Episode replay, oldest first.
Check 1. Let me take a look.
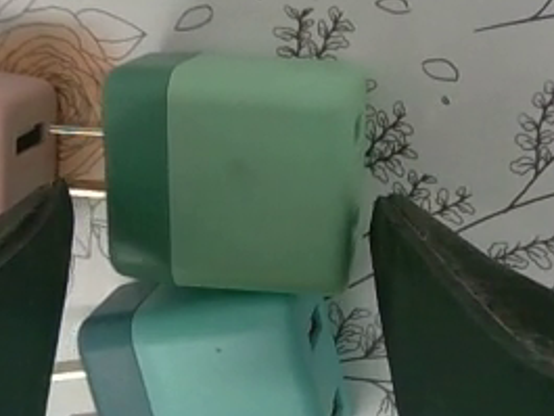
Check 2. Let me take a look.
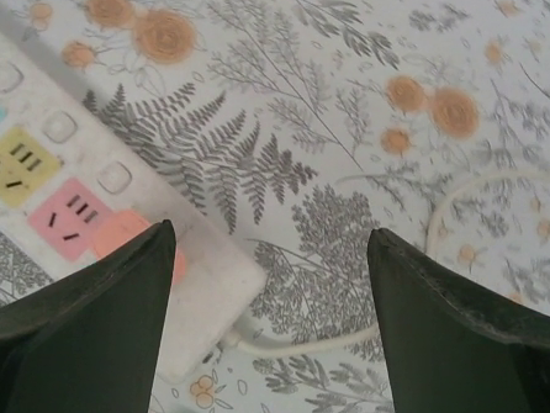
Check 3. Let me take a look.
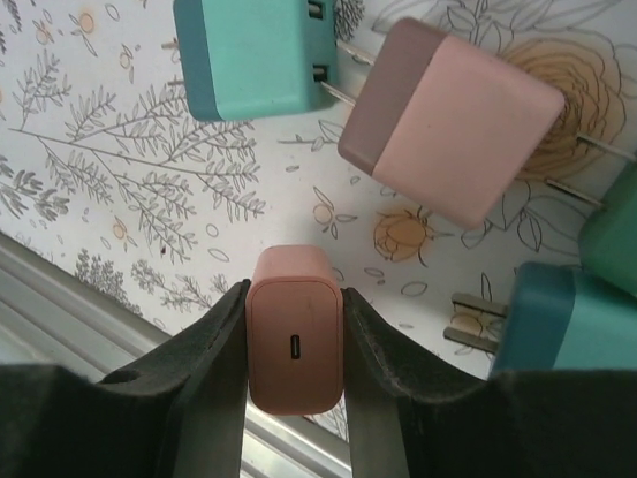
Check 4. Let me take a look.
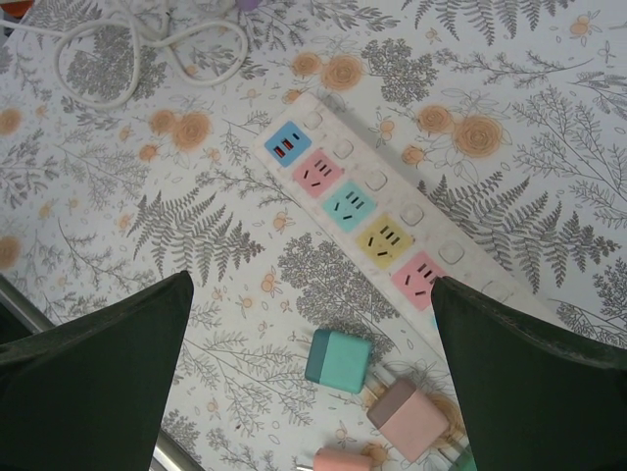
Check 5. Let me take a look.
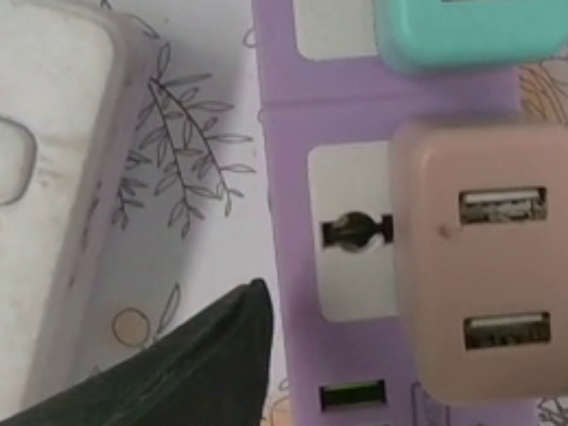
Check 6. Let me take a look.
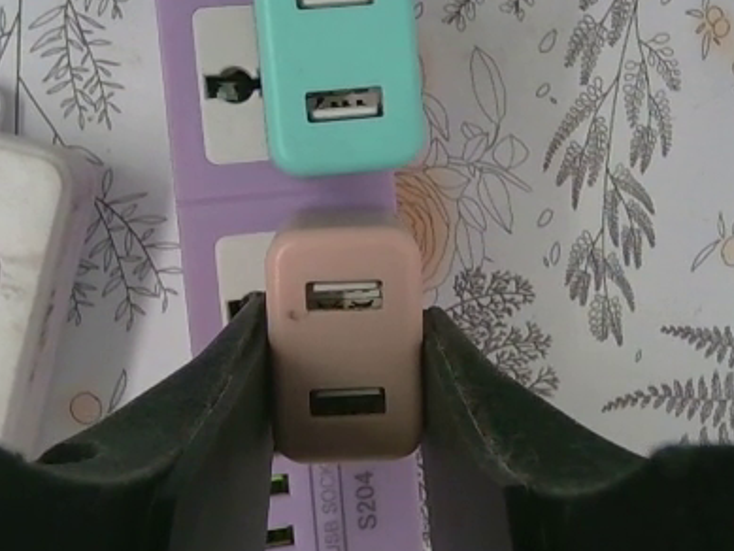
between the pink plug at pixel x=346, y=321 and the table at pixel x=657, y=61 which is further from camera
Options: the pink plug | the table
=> the table
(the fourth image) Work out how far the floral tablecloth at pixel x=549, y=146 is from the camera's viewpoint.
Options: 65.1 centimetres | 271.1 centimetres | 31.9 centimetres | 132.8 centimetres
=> 31.9 centimetres
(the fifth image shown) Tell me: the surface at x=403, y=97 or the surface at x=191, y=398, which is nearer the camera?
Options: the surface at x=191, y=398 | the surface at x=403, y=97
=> the surface at x=191, y=398
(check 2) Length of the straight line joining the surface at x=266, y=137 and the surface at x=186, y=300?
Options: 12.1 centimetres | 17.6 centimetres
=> 12.1 centimetres
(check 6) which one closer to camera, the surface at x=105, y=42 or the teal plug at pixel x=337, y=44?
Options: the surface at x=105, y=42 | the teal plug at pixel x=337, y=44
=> the teal plug at pixel x=337, y=44
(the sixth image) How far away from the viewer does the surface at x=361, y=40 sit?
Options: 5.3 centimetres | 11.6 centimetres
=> 11.6 centimetres
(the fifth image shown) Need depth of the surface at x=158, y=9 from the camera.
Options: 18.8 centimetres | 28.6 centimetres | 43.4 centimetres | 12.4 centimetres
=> 18.8 centimetres
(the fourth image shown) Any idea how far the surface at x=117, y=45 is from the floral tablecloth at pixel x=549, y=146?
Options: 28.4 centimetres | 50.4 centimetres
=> 50.4 centimetres
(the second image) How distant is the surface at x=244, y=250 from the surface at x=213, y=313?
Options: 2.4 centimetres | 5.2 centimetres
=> 5.2 centimetres
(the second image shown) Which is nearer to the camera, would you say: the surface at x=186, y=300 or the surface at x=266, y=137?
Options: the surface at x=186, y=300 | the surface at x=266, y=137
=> the surface at x=186, y=300
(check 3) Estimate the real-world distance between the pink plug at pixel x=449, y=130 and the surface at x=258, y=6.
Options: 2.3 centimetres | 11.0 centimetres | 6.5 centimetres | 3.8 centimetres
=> 6.5 centimetres
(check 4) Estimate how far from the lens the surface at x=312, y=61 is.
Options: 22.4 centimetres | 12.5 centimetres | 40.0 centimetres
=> 40.0 centimetres
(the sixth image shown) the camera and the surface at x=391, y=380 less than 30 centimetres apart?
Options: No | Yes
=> Yes
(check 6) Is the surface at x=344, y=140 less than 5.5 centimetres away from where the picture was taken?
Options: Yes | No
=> No
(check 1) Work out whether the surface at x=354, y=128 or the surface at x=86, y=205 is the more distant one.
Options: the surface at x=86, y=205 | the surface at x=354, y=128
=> the surface at x=86, y=205
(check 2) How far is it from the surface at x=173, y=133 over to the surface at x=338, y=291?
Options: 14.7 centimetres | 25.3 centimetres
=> 14.7 centimetres
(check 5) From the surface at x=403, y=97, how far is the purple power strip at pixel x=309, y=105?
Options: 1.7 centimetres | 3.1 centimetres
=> 1.7 centimetres
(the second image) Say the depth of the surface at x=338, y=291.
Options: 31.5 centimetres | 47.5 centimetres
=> 31.5 centimetres
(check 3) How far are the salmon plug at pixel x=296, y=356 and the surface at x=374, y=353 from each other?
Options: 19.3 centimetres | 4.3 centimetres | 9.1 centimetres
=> 4.3 centimetres
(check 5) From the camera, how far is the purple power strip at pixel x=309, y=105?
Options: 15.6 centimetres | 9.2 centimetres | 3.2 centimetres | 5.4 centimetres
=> 15.6 centimetres
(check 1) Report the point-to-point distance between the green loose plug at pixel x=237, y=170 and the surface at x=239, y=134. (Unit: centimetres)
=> 0.6 centimetres
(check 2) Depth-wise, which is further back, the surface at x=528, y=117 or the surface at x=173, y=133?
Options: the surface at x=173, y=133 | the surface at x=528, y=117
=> the surface at x=528, y=117
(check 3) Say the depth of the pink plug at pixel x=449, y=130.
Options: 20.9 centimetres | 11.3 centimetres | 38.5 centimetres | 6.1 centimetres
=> 11.3 centimetres
